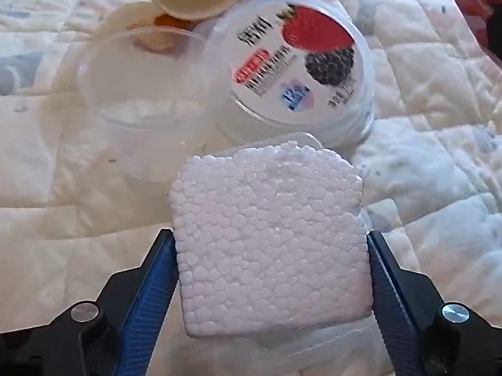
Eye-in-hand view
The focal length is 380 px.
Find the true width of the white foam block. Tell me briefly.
About 0.058 meters across.

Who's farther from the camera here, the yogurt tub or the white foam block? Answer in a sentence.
I'd go with the yogurt tub.

